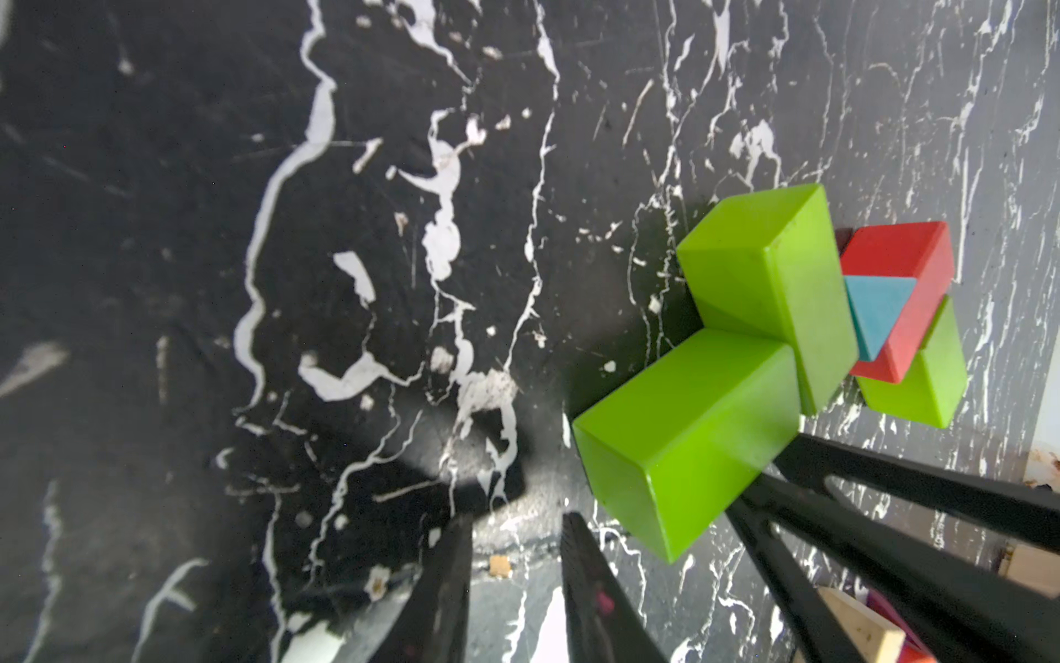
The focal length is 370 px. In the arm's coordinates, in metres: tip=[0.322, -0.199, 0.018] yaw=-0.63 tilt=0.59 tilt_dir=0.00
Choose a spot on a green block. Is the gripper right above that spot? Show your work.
Green block: at (768, 354)
Going straight down, the gripper lands at: (505, 517)
Error right in the picture: about 0.064 m
Error up in the picture: about 0.041 m
Picture right, in the arm's axes = (cos(yaw), sin(yaw)) = (cos(-0.63), sin(-0.63)) = (0.808, -0.589)
Picture up, in the arm's axes = (-sin(yaw), cos(yaw)) = (0.589, 0.808)
Move = error right * picture right + error up * picture up = 0.064 * (0.808, -0.589) + 0.041 * (0.589, 0.808) = (0.076, -0.005) m
New position = tip + move = (0.322, -0.199) + (0.076, -0.005) = (0.398, -0.204) m
Length of the move = sqrt(0.076^2 + (-0.005)^2) = 0.076 m
Lined up (within 0.02 m)? 0.076 >= 0.02, so no
